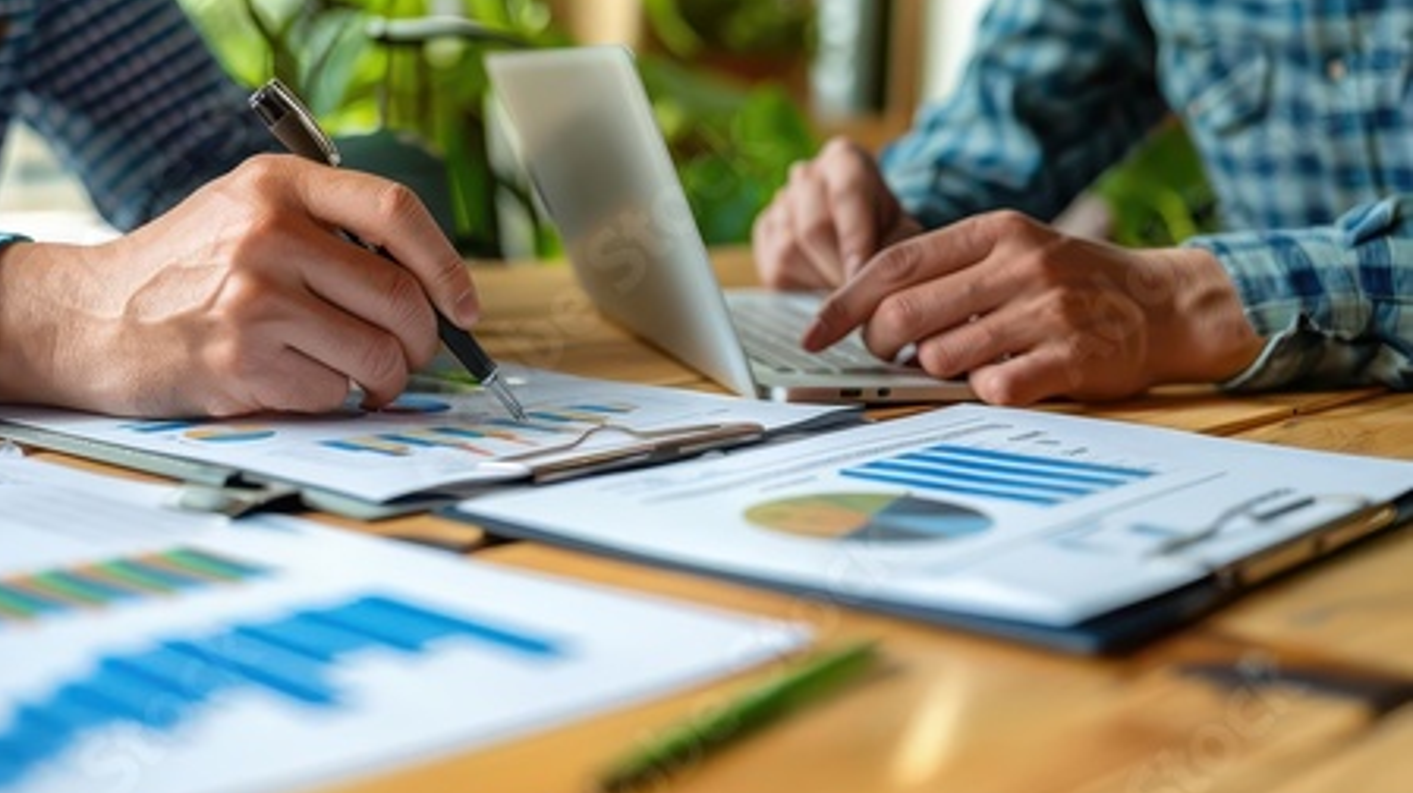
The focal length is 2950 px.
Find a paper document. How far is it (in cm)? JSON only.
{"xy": [445, 435], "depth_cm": 100.1}
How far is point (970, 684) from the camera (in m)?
0.766
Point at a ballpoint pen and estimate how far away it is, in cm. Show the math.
Location: (325, 152)
Endpoints: (262, 86), (520, 420)
Size in the image = sqrt((520 - 262)**2 + (420 - 86)**2) = 422 px
Physical size ~ 15.4 cm
Distance = focal length * physical size / size in the image = 2950 * 15.4 / 422 = 107.7 cm
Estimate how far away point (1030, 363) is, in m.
1.110
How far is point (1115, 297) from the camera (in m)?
1.154
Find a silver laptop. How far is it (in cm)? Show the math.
Location: (662, 237)
Endpoints: (486, 61), (945, 401)
Size in the image = sqrt((945 - 486)**2 + (401 - 61)**2) = 571 px
Physical size ~ 23.2 cm
Distance = focal length * physical size / size in the image = 2950 * 23.2 / 571 = 119.9 cm
